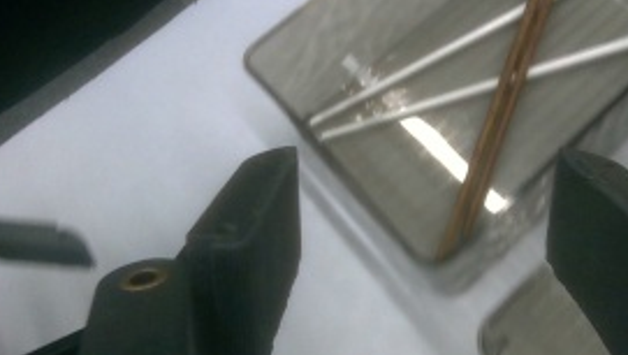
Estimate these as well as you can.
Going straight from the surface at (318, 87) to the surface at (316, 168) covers 5.2 centimetres.
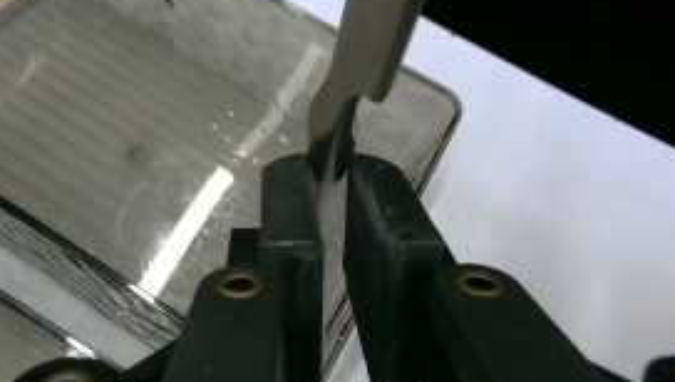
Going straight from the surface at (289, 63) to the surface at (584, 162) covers 20.4 centimetres.
